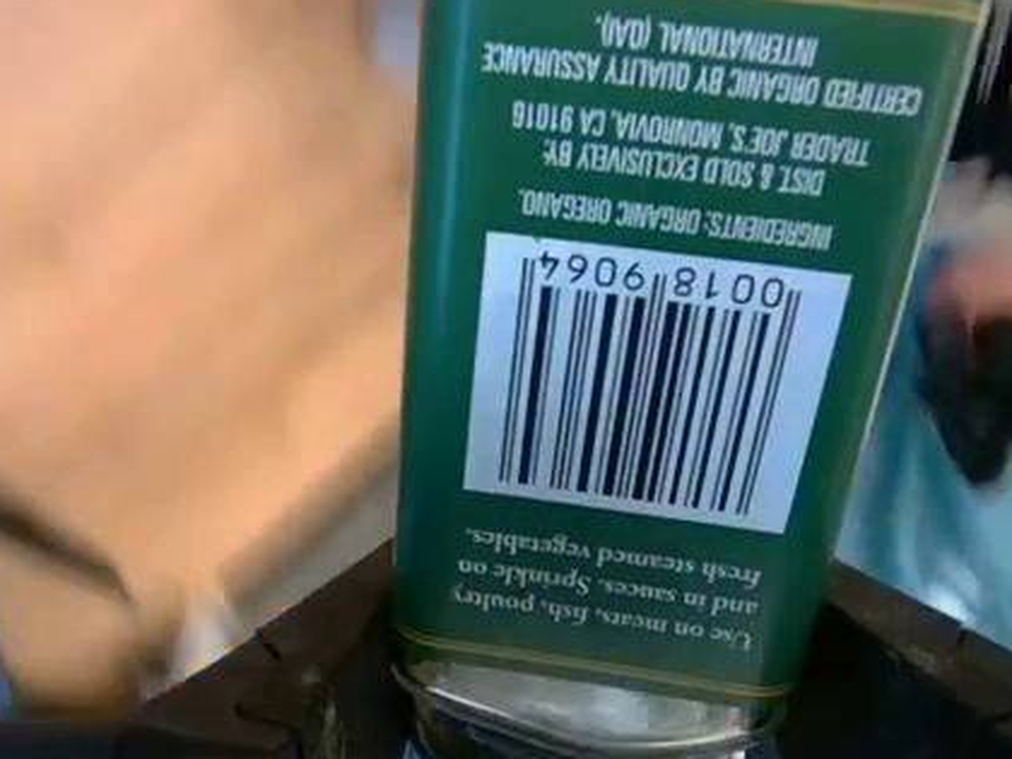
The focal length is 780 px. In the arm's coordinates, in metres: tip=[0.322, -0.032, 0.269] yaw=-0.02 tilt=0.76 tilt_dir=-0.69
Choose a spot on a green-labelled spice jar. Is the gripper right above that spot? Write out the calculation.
Green-labelled spice jar: at (651, 350)
Going straight down, the gripper lands at: (50, 26)
Offset right in the image: about -0.004 m
Offset up in the image: about 0.048 m (as if seen from straight overhead; perspective puts the point's pixel below the landing spot)
Image right, in the arm's axes = (cos(yaw), sin(yaw)) = (cos(-0.02), sin(-0.02)) = (1.000, -0.020)
Image up, in the arm's axes = (-sin(yaw), cos(yaw)) = (0.020, 1.000)
Move = offset right * image right + offset up * image up = -0.004 * (1.000, -0.020) + 0.048 * (0.020, 1.000) = (-0.003, 0.048) m
Target = tip + move = (0.322, -0.032) + (-0.003, 0.048) = (0.319, 0.016) m
Length of the move = sqrt((-0.003)^2 + 0.048^2) = 0.048 m
Lined up (within 0.02 m)? 0.048 >= 0.02, so no
